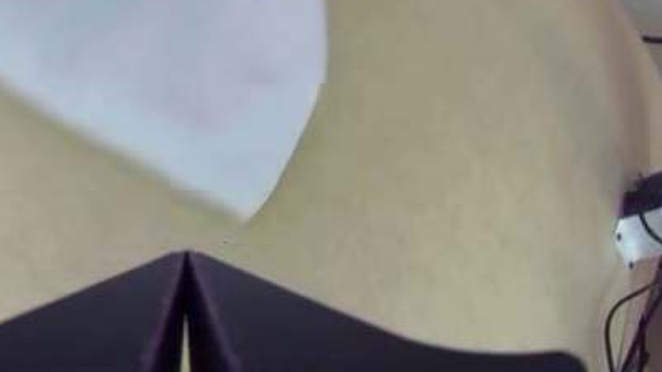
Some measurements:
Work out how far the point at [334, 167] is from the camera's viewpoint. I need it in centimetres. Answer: ~36.1 centimetres
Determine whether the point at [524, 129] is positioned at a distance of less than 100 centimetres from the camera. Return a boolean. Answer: true
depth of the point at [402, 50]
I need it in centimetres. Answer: ~41.8 centimetres
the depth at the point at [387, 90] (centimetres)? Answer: ~40.0 centimetres
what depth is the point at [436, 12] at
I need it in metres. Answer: ~0.451 metres
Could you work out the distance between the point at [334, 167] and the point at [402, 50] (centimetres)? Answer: ~11.6 centimetres
